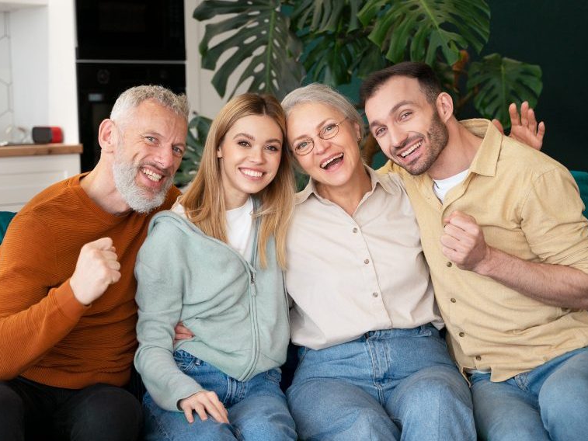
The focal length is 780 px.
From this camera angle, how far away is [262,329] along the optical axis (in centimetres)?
202

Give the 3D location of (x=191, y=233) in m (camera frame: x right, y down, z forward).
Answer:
(-0.26, 0.03, 2.00)

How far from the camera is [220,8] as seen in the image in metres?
3.11

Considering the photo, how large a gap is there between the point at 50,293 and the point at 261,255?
0.56 meters

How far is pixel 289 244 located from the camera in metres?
2.12

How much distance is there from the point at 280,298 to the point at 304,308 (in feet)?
0.25

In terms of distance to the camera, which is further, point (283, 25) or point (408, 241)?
point (283, 25)

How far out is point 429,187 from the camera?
216 centimetres

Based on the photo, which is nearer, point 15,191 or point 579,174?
point 579,174

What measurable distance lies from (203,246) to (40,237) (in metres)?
0.41

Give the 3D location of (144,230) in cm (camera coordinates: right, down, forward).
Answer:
(-41, 3, 212)

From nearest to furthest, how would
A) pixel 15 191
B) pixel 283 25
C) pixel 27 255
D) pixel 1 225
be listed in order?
pixel 27 255 → pixel 1 225 → pixel 283 25 → pixel 15 191

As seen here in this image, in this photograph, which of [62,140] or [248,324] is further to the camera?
[62,140]

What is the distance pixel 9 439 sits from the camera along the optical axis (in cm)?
163

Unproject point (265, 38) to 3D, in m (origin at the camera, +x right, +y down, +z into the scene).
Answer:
(-0.12, -0.73, 3.12)

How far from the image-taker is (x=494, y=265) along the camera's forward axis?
6.39 ft

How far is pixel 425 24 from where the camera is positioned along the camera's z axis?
271cm

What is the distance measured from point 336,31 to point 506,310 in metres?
1.43

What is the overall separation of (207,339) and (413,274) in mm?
583

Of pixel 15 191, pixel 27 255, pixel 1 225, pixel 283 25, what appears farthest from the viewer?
pixel 15 191

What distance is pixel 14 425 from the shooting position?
1.66 meters

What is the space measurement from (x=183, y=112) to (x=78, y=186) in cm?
35

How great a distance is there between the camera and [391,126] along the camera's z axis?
2.11m
